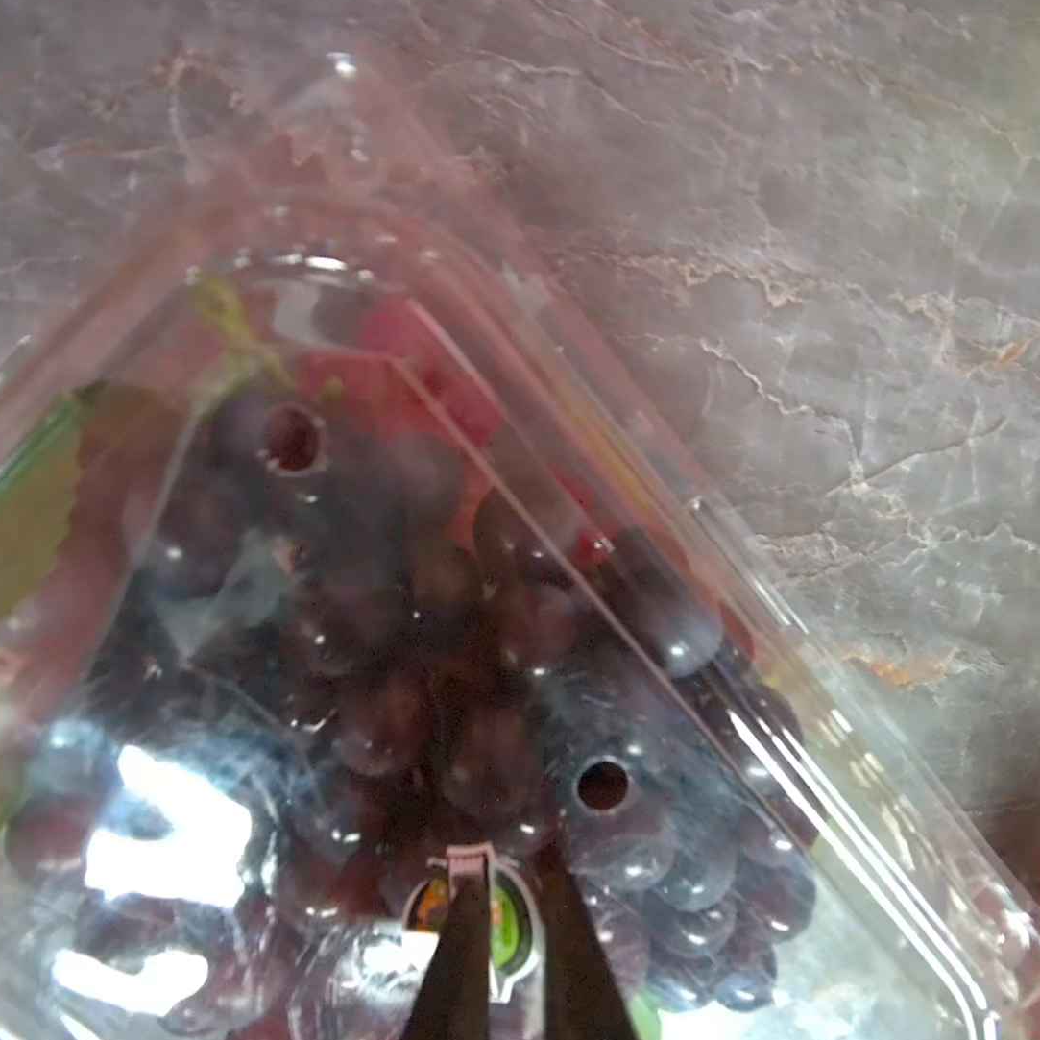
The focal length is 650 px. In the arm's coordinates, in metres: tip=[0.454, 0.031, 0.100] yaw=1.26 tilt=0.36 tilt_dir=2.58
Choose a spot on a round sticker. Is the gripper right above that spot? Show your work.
Round sticker: pixel (509, 920)
Spot straight below the gripper: (519, 908)
Error right in the picture: about -0.002 m
Error up in the picture: about -0.002 m
Picture right, in the arm's axes = (cos(yaw), sin(yaw)) = (cos(1.26), sin(1.26)) = (0.306, 0.952)
Picture up, in the arm's axes = (-sin(yaw), cos(yaw)) = (-0.952, 0.306)
Move = error right * picture right + error up * picture up = -0.002 * (0.306, 0.952) + (-0.002) * (-0.952, 0.306) = (0.001, -0.003) m
Goal = tip + move = (0.454, 0.031) + (0.001, -0.003) = (0.455, 0.028) m
Length of the move = sqrt(0.001^2 + (-0.003)^2) = 0.003 m
Lined up (within 0.02 m)? 0.003 < 0.02, so yes
